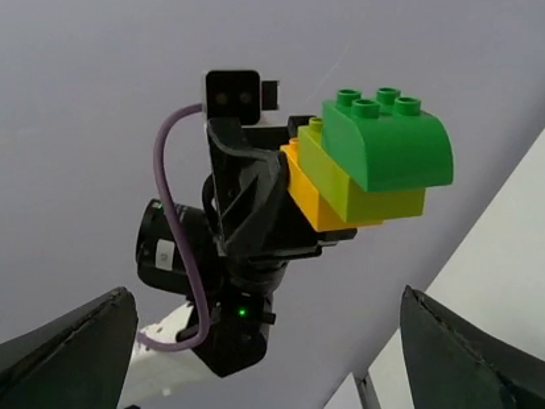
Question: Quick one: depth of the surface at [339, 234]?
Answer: 325 mm

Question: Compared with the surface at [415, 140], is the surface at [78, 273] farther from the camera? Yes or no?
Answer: yes

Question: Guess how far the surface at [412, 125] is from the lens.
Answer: 175 mm

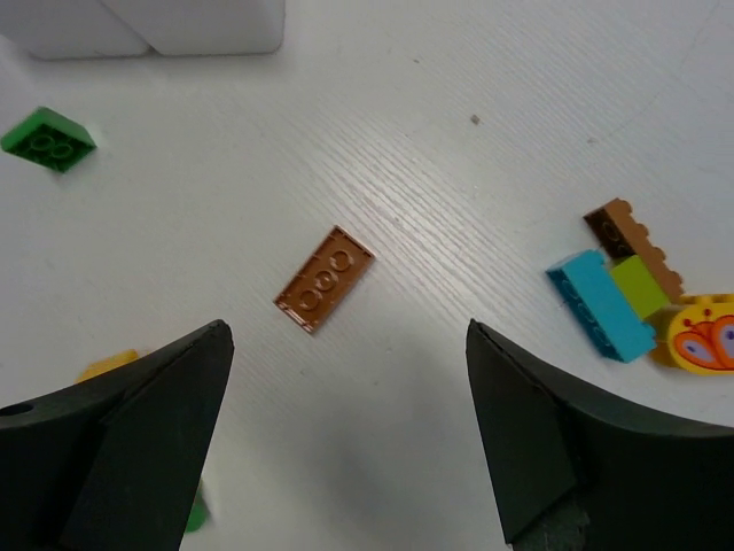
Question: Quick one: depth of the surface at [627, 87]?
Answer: 280 mm

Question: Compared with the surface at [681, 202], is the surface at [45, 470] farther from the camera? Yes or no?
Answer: no

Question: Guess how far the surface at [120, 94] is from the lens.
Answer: 316 mm

